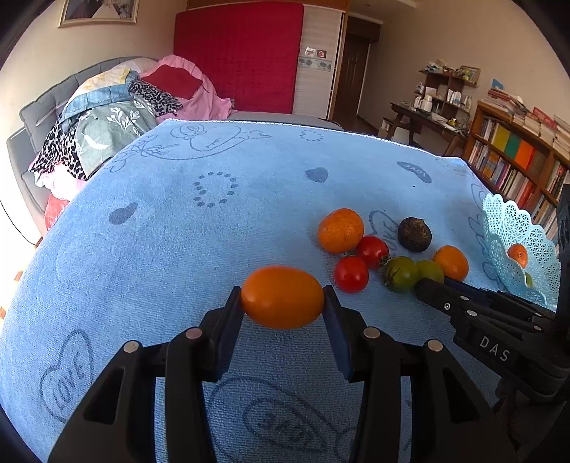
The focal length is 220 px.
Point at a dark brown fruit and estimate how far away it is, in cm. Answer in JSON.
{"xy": [414, 235], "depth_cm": 18.8}
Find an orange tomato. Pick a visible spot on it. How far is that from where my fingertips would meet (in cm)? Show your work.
Where the fingertips would meet: at (282, 292), depth ≈ 13.1 cm
Orange tomato: at (280, 298), depth ≈ 10.1 cm
Forward = object depth − fingertip depth = 10.1 − 13.1 = -3.0 cm
Right of the fingertips ≈ -0.1 cm
Down from the fingertips ≈ -0.5 cm
Total distance = √(forward² + right² + down²) = √((-3.0)² + (-0.1)² + (-0.5)²) = 3.0 cm
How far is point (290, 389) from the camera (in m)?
0.105
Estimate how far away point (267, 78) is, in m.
2.331
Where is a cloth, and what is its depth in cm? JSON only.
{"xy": [198, 204], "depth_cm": 20.7}
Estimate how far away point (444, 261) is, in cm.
15.9
